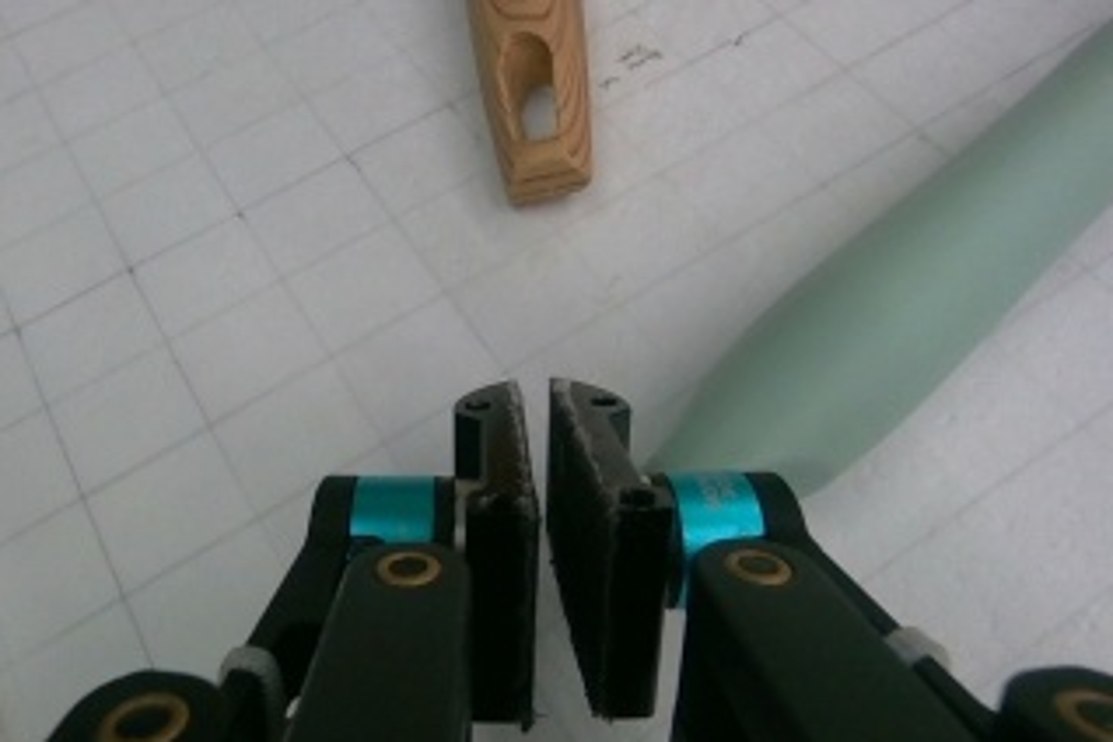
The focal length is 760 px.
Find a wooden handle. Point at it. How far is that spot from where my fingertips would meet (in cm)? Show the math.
Where the fingertips would meet: at (515, 476), depth ~ 11.2 cm
Wooden handle: at (551, 61), depth ~ 13.8 cm
Ahead = object depth - fingertip depth = 13.8 - 11.2 = 2.6 cm
Right of the fingertips ~ 0.9 cm
Down from the fingertips ~ -7.3 cm
Distance = sqrt(ahead**2 + right**2 + down**2) = sqrt(2.6**2 + 0.9**2 + (-7.3)**2) = 7.8 cm
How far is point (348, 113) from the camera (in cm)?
15.6
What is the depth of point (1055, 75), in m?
0.137
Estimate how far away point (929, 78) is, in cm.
14.8
